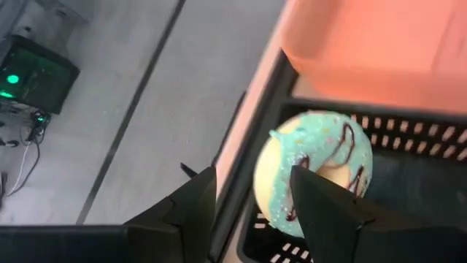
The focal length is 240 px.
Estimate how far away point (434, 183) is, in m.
0.16
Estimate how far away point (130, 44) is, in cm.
190.8
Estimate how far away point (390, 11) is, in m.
0.20
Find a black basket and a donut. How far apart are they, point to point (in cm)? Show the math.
Black basket: at (419, 139), depth ≈ 14.9 cm
Donut: at (319, 142), depth ≈ 13.3 cm
Offset across the image ≈ 6.9 cm
Depth offset = 14.9 - 13.3 = 1.6 cm
Straight-line distance = √(offset across the image² + depth offset²) = √(6.9² + 1.6²) = 7.1 cm
